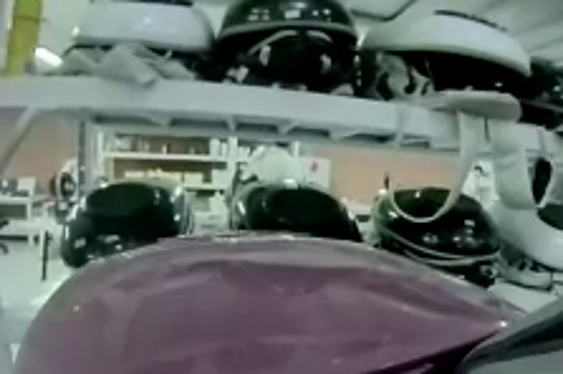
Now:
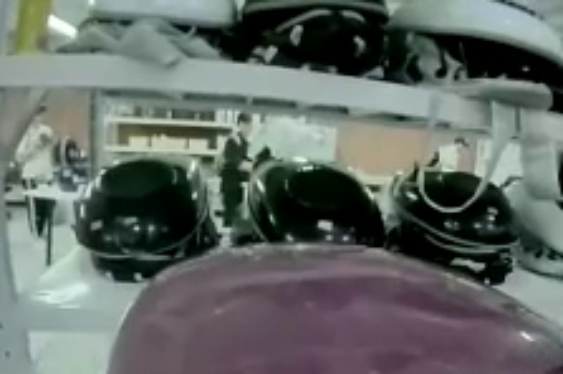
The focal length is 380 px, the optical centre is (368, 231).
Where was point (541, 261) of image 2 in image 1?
[524, 274]
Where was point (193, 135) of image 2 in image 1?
[188, 169]
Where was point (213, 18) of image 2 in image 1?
[189, 43]
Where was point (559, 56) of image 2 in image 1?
[525, 67]
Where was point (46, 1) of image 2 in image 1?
[34, 28]
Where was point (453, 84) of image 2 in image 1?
[421, 98]
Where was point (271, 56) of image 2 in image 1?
[243, 77]
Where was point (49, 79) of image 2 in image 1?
[35, 100]
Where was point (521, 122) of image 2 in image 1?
[489, 132]
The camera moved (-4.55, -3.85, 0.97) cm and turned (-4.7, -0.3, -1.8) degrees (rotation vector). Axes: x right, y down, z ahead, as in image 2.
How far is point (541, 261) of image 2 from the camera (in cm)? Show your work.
Match in image 1: (524, 274)
Lens distortion: too large to triangulate
Depth by eye ≈ 103.6 cm
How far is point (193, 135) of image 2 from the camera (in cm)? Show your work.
Match in image 1: (188, 169)
Lens distortion: too large to triangulate
Depth by eye ≈ 505.0 cm
